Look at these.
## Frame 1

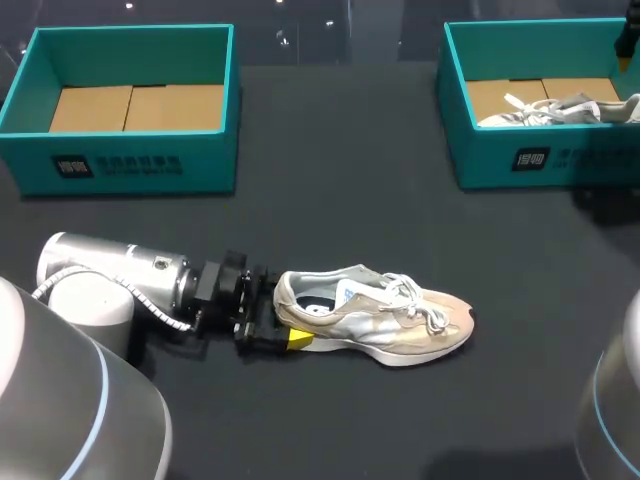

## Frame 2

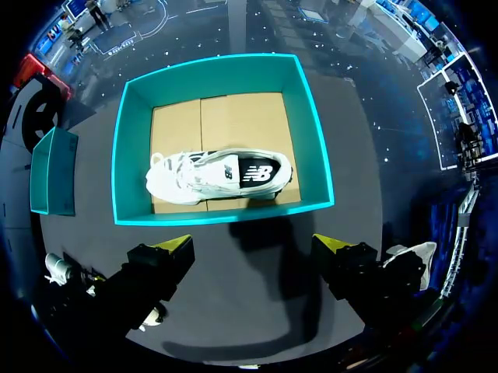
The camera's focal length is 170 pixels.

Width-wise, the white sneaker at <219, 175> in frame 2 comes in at 8.0 cm.
